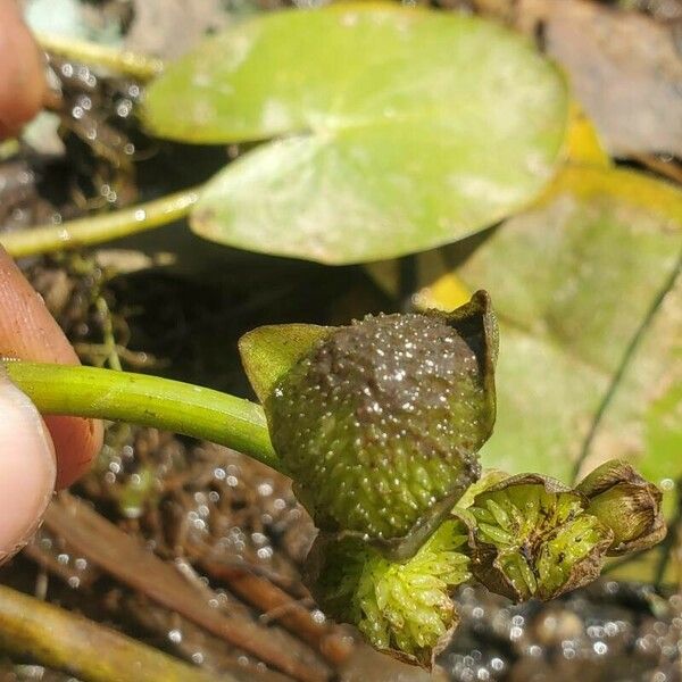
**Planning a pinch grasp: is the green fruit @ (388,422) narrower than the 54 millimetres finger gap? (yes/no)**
Yes.

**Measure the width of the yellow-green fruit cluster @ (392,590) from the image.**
12 millimetres.

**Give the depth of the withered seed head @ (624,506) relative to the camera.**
118 millimetres.

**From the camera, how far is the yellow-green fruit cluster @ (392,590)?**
118 millimetres.

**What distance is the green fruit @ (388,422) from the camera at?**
115 millimetres.

